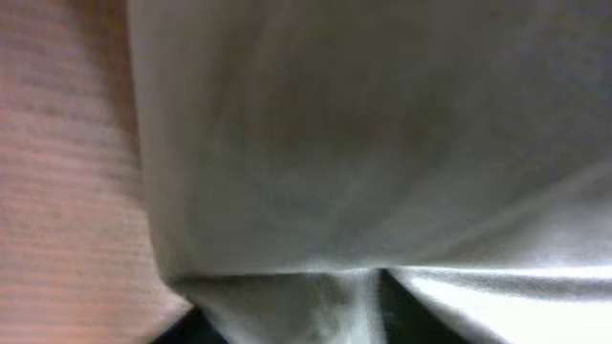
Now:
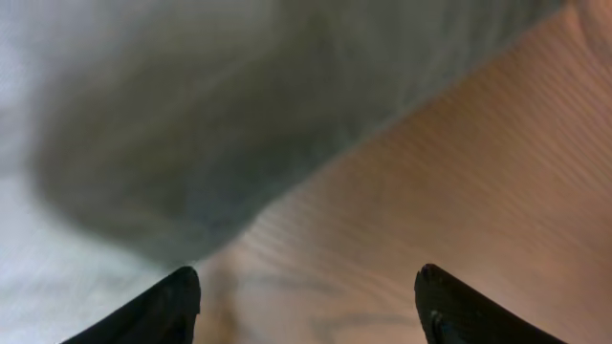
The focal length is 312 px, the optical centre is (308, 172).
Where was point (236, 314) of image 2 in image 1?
out of view
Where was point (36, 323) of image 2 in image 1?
out of view
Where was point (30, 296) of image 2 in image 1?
out of view
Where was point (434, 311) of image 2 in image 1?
on the gripper
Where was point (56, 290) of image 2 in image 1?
out of view
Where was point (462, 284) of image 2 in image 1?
on the gripper
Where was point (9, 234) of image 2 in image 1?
out of view
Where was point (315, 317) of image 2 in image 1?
out of view
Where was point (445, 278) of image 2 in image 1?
on the gripper
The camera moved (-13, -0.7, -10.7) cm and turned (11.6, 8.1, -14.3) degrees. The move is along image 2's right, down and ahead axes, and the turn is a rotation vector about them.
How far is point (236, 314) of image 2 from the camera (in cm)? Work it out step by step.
Same point in image 1: out of view, so can't triangulate
Estimated depth ≈ 19.8 cm
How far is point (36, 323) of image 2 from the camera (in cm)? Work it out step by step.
Same point in image 1: out of view, so can't triangulate
Estimated depth ≈ 17.9 cm
